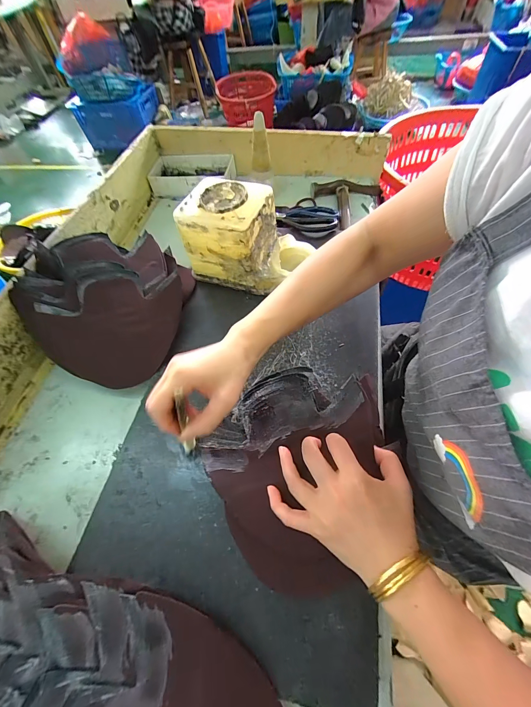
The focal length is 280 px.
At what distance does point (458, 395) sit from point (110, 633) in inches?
13.15

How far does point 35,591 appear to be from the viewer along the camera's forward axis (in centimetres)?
24.6

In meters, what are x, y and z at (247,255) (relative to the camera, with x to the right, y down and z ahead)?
(-0.025, -0.136, 0.397)

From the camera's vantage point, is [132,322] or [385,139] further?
[385,139]

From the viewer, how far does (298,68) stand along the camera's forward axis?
6.309ft

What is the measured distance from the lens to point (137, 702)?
21.8cm

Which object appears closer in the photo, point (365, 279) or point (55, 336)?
point (365, 279)

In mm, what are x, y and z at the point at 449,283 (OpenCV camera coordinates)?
(153, -58, 237)

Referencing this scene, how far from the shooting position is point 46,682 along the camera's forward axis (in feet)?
0.735

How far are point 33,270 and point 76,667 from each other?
18.44 inches

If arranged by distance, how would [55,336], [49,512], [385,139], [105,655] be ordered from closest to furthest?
[105,655] → [49,512] → [55,336] → [385,139]

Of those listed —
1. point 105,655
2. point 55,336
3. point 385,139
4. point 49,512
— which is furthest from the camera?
point 385,139

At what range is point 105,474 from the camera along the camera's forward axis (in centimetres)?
35.9

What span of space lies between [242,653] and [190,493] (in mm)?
139

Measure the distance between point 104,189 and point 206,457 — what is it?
1.711ft

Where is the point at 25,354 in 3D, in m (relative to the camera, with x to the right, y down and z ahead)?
(-0.357, 0.001, 0.424)

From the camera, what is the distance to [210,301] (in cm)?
46.7

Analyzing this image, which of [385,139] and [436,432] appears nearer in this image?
[436,432]

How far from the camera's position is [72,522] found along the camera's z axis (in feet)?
1.097

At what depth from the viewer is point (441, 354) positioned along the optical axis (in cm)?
22.6

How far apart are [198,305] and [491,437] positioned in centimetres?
39.9

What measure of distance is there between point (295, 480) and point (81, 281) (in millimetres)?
400

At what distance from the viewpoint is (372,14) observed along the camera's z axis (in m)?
1.834
